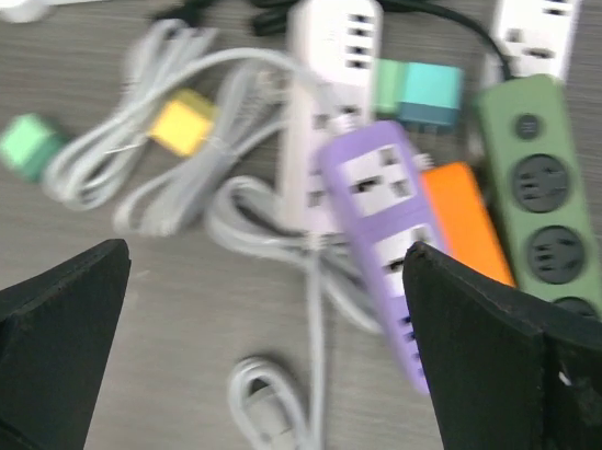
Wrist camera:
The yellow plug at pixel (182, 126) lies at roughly 36.1cm from the camera.
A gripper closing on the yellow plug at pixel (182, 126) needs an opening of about 4.0cm.
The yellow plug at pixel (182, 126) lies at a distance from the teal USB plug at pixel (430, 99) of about 18.3cm.
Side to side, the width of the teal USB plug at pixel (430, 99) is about 4.0cm.
